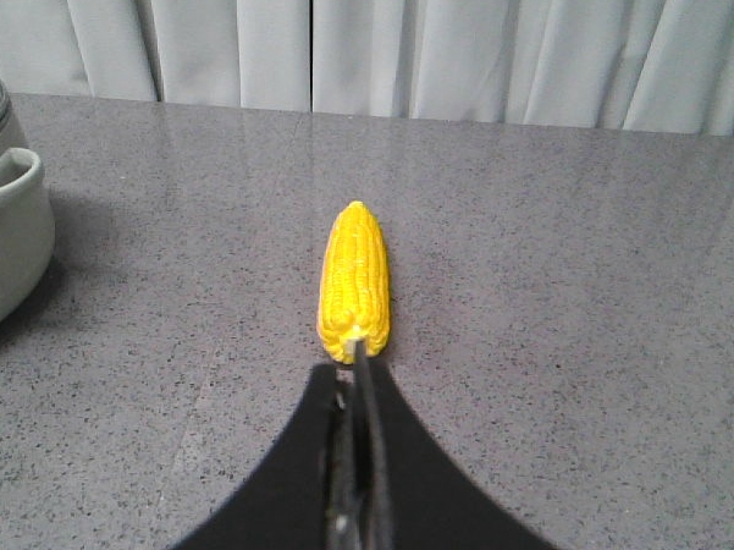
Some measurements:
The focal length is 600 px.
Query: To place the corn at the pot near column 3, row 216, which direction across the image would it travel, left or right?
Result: Left
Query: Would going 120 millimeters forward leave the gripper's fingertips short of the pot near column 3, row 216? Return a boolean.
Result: True
